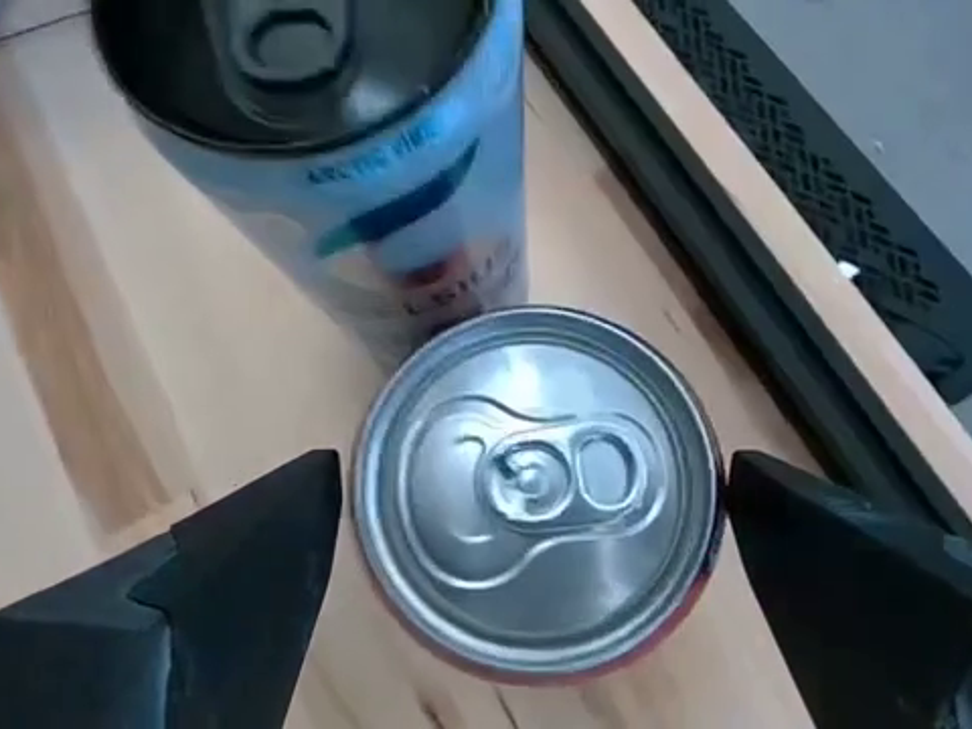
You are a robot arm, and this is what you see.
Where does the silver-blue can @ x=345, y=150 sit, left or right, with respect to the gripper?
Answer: The lateral correction needed for the silver-blue can @ x=345, y=150 is to the left.
